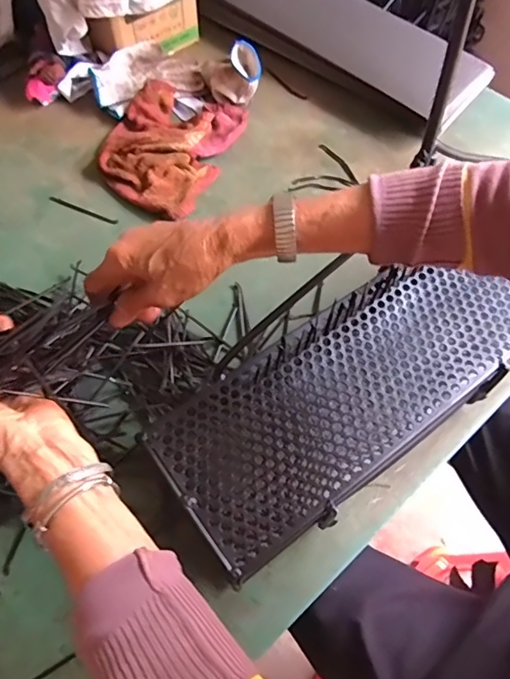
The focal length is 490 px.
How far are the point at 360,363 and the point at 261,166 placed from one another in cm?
38.8

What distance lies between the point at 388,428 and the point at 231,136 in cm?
51.1

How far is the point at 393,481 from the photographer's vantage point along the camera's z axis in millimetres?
479

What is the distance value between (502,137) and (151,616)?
786mm

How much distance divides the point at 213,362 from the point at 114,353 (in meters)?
0.11

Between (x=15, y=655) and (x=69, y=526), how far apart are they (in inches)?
7.93

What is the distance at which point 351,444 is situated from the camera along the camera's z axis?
1.372 feet

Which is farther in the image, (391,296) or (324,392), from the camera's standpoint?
(391,296)

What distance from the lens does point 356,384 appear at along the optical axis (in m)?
0.44

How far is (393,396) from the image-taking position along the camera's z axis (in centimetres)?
43.5

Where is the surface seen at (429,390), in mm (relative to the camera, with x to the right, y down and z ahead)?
(157, 46, 438)

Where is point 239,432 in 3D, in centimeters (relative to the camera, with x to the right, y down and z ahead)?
(-1.3, 8.1, 42.0)

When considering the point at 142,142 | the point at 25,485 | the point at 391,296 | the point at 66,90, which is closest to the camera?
the point at 25,485

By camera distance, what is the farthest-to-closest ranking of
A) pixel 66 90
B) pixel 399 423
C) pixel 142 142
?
pixel 66 90
pixel 142 142
pixel 399 423

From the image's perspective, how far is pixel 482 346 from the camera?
0.46 metres

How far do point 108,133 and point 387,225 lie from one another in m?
0.56

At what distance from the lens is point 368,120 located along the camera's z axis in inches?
30.09

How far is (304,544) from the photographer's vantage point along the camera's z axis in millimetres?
448

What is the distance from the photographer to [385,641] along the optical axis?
46.2cm

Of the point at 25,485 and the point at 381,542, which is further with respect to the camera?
the point at 381,542

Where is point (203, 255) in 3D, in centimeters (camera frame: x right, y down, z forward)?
(-3.7, -6.1, 35.3)

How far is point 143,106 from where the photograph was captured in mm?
736

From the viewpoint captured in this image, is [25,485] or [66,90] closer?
[25,485]
